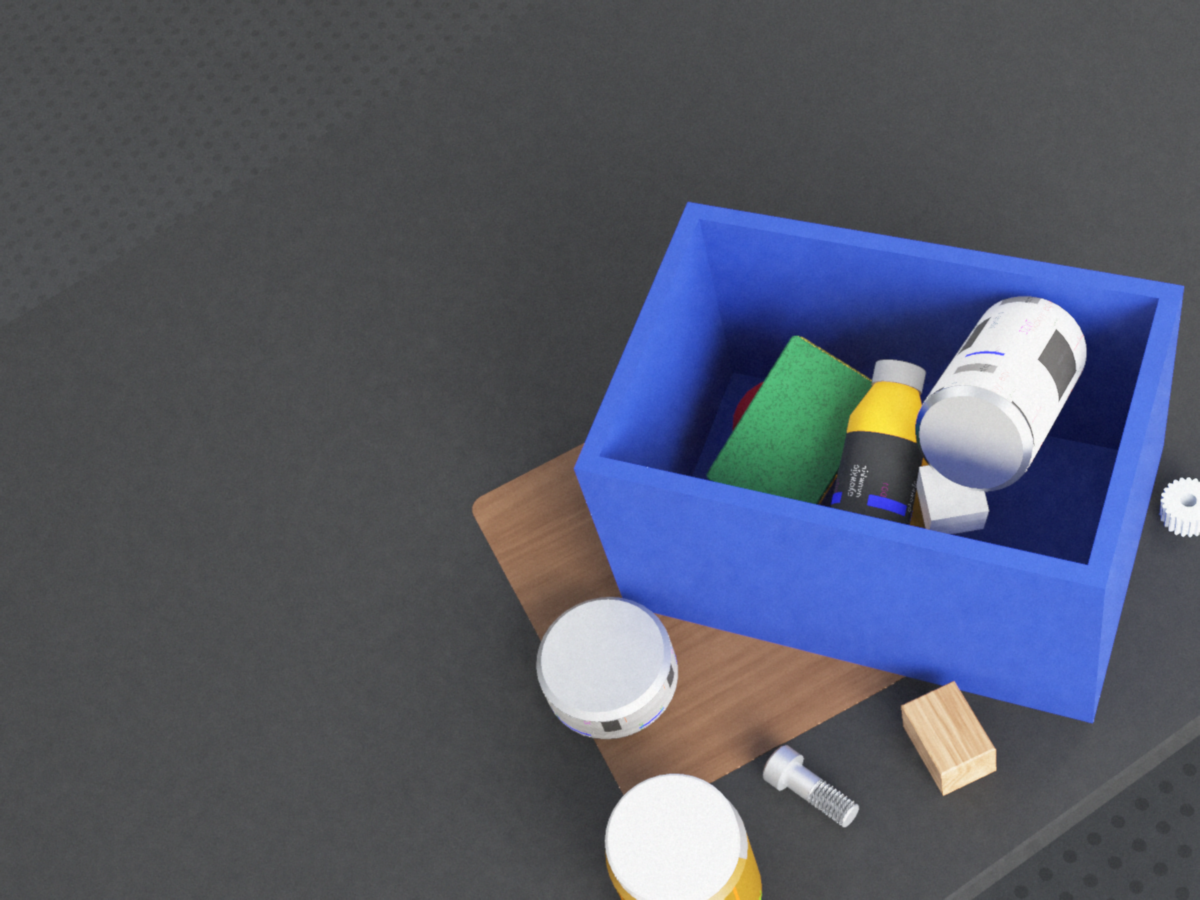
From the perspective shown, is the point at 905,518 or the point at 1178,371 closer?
the point at 905,518

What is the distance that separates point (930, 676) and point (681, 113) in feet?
1.687

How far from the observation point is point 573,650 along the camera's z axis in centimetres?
114.0

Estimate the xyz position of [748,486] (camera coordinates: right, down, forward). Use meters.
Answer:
(0.092, 0.023, 1.132)

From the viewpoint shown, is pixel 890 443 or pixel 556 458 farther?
pixel 556 458

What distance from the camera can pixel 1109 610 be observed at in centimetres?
101.7

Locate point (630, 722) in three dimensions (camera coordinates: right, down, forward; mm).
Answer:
(19, 167, 1123)

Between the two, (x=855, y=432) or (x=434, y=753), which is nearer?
(x=855, y=432)

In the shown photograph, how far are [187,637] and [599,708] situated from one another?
0.307 m

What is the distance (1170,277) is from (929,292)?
235 millimetres

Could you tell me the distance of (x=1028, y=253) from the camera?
4.204 ft

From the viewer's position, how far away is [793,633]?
1.133 meters

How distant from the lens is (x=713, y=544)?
1.068 meters

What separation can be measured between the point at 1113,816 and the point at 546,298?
0.918 m

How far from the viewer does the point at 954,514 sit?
1.035 metres

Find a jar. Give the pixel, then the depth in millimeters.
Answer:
(679, 844), 997 millimeters

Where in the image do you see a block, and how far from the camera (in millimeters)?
(949, 504), 1038 millimeters

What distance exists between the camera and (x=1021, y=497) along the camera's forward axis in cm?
117.5

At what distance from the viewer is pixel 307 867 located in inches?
44.66
